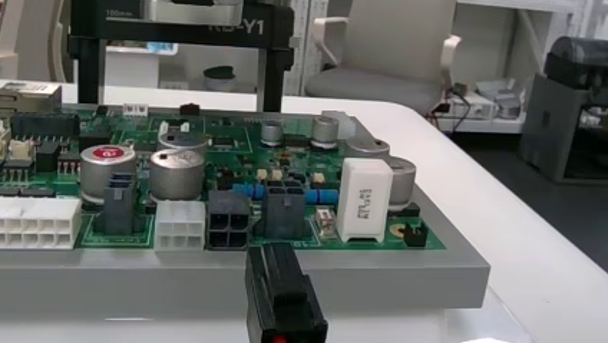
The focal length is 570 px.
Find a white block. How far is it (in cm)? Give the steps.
Location: (363, 204)
Edges: (359, 238), (369, 159)
Size in the image = sqrt((369 - 359)^2 + (238 - 159)^2) = 80 px
Actual size ≈ 2.5 cm
Depth = focal length * actual size / size in the image = 570 * 2.5 / 80 = 17.8 cm
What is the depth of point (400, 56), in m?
2.10
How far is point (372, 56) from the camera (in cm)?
213.8
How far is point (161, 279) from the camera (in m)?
0.15
